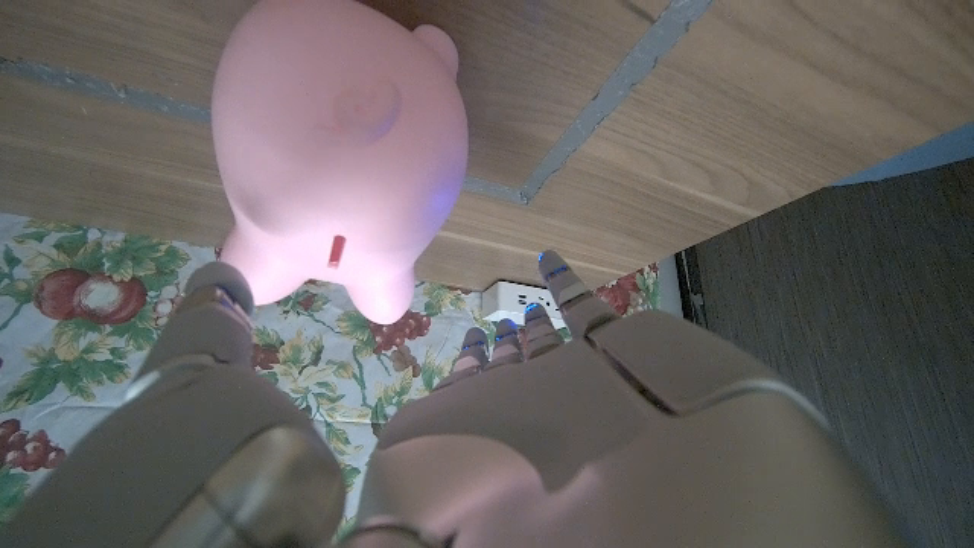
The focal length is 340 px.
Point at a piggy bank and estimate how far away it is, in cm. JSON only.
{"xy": [338, 152], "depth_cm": 12.5}
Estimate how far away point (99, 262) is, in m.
0.408
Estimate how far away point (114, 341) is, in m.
0.391
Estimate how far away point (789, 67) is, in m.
0.188
